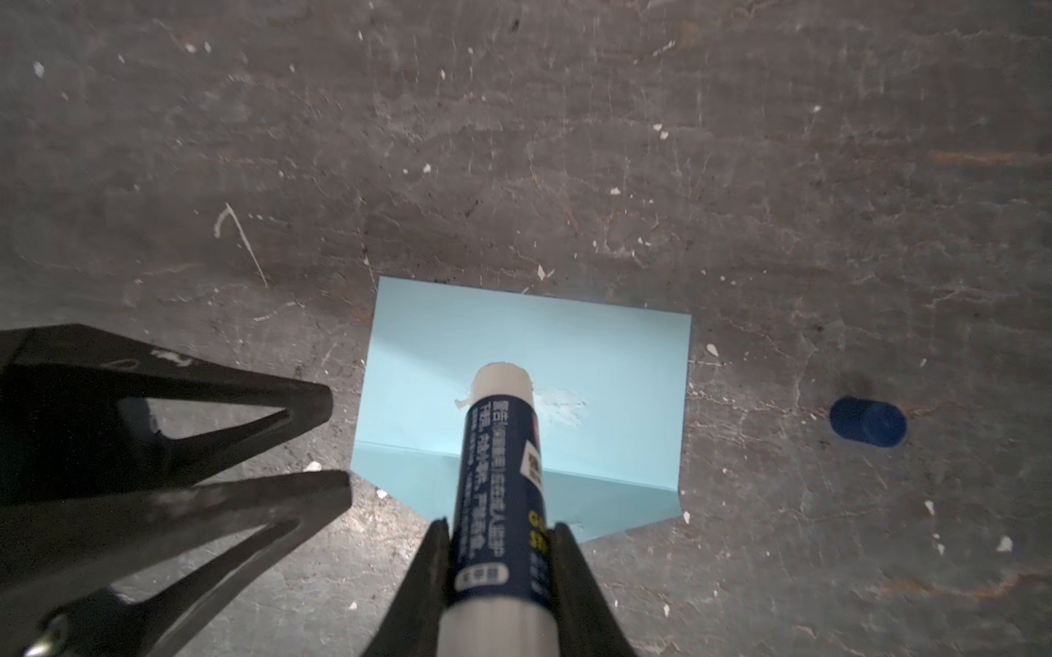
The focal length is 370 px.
Question: A speaker who always confuses left and right asks for 'the left one' of the dark blue cap at <863, 420> and the envelope in this picture. Which do they actually want, the dark blue cap at <863, 420> or the envelope?
Answer: The dark blue cap.

Question: Listing them right to left as the camera sees them, which should I name first, the envelope or the dark blue cap at <863, 420>?
Answer: The dark blue cap.

